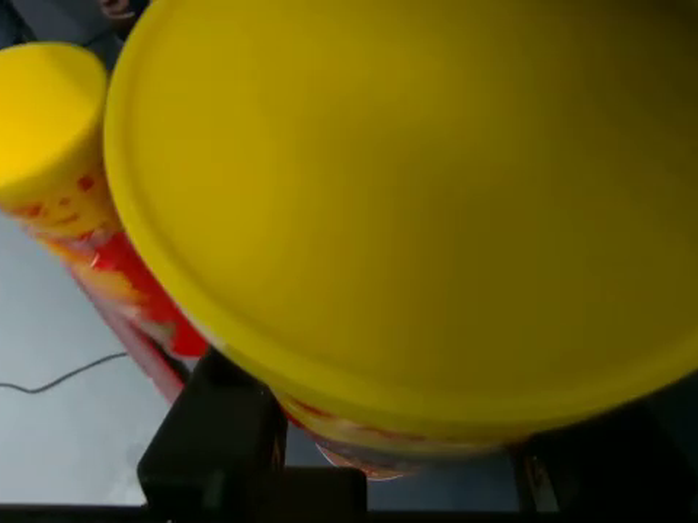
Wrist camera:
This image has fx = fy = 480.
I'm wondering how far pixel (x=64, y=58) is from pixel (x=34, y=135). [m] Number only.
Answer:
0.034
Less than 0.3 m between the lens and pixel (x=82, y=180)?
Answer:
Yes.
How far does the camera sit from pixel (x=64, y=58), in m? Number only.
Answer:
0.170
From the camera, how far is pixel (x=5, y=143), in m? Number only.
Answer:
0.156
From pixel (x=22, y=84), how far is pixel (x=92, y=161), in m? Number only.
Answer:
0.039
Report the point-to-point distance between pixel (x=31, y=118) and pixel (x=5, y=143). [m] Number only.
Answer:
0.012
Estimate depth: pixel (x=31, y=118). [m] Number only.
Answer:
0.159
